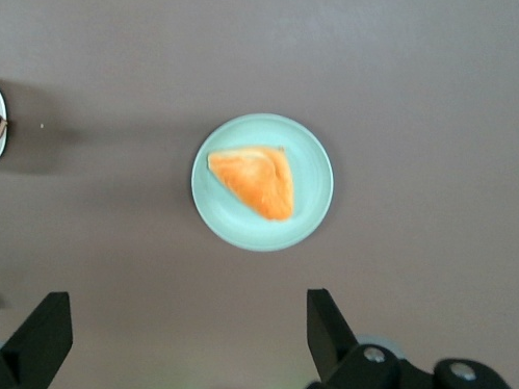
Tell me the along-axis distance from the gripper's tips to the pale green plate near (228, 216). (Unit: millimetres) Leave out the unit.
431
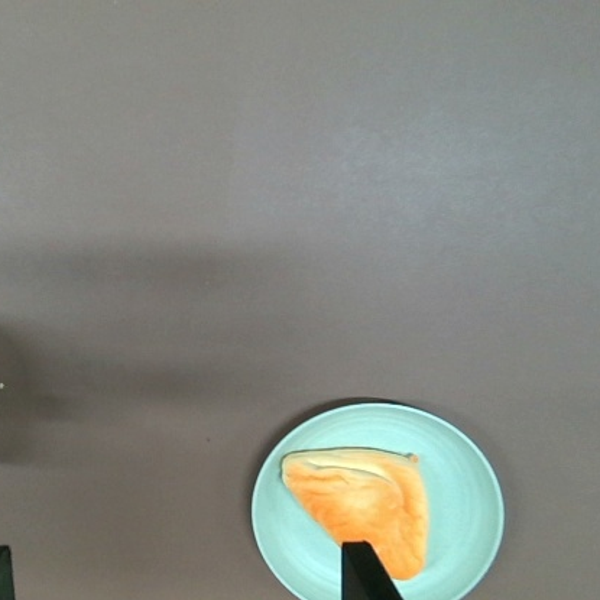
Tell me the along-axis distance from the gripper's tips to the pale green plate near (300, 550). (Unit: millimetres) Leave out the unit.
309
